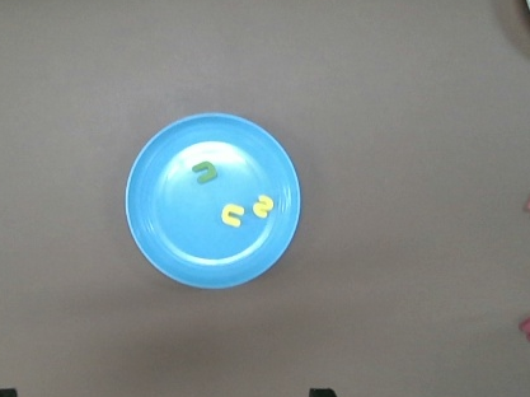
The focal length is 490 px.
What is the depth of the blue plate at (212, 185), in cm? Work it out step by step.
True span: about 19.6 cm
Opposite edges: (151, 139), (273, 262)
Span in pixels = sqrt((273 - 151)^2 + (262 - 139)^2) = 173 px
Distance = focal length * true span / span in pixels = 490 * 19.6 / 173 = 55.5 cm
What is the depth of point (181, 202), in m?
0.573
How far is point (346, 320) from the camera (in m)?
0.589
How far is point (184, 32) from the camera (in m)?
0.566
